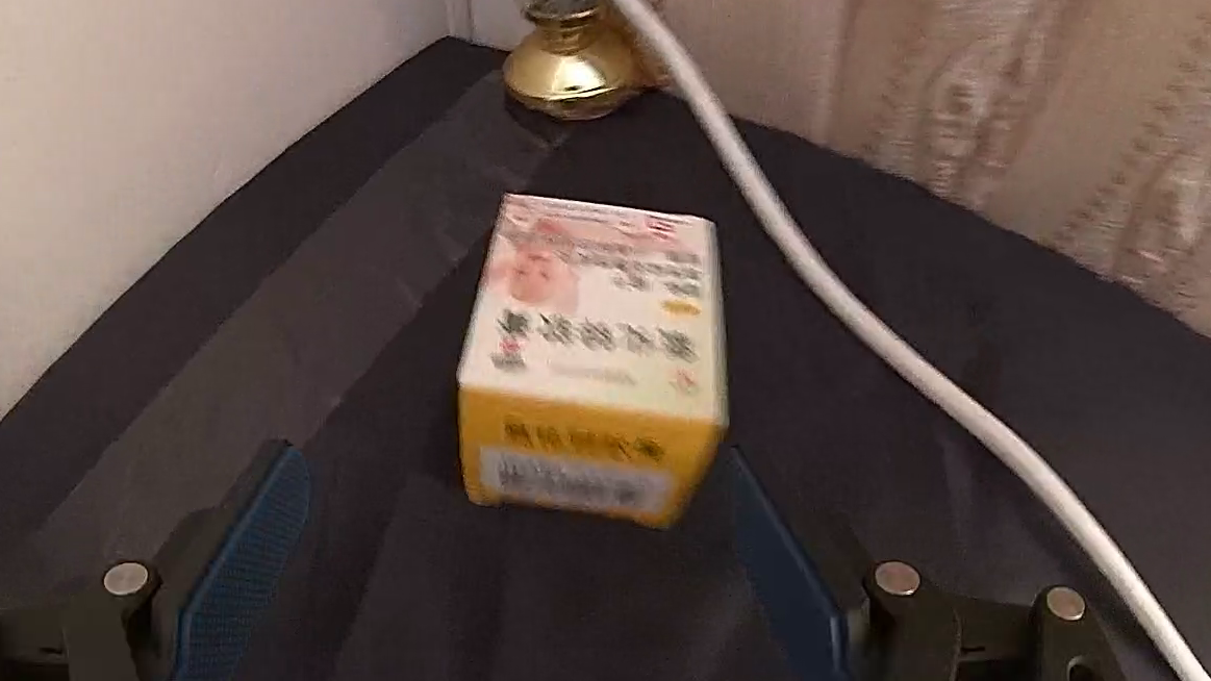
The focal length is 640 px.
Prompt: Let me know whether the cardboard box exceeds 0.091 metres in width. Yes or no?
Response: no

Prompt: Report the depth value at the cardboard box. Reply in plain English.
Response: In camera coordinates, the cardboard box has a depth of 0.10 metres.

